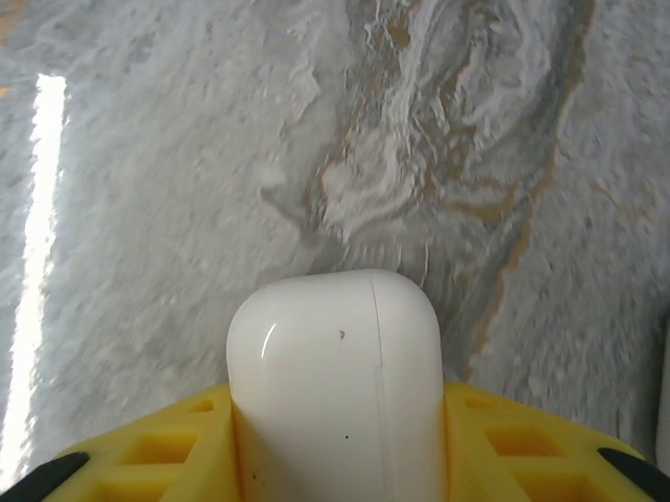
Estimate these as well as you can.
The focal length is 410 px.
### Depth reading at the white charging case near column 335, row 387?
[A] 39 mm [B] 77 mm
B

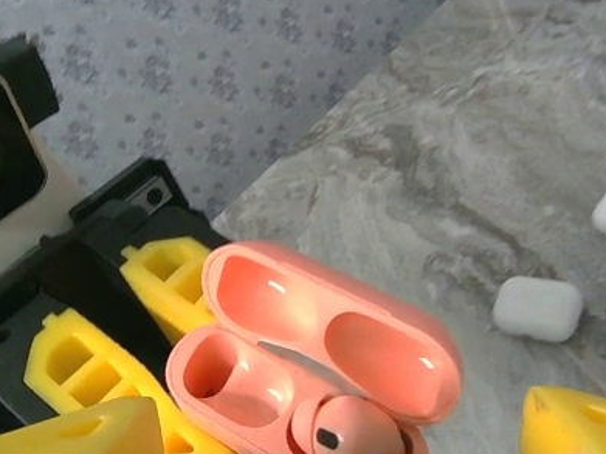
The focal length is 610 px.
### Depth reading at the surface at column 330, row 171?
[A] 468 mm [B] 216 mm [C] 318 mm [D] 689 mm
D

